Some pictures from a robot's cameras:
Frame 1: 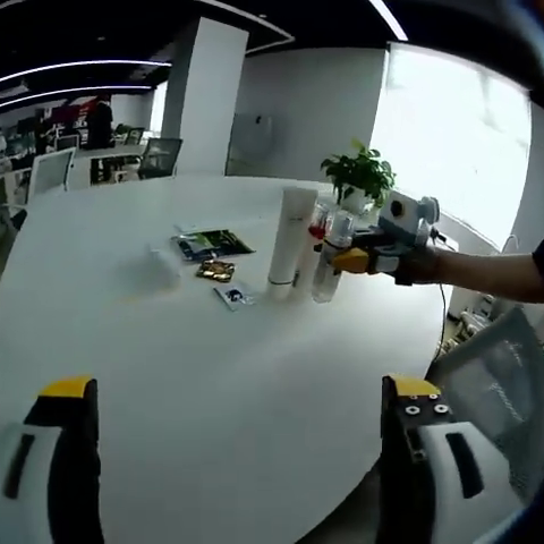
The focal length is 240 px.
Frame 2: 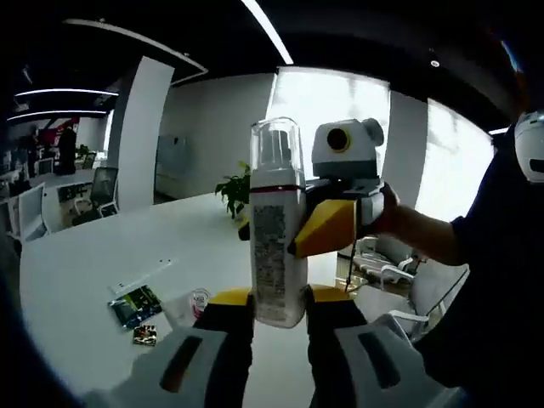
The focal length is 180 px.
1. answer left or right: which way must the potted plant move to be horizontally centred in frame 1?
Left.
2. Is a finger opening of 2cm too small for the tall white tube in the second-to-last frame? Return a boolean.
True
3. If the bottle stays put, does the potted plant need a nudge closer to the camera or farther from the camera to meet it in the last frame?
Closer.
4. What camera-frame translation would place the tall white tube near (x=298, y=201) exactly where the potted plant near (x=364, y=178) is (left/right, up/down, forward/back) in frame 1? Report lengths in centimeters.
47.9cm right, 32.6cm up, 61.0cm forward.
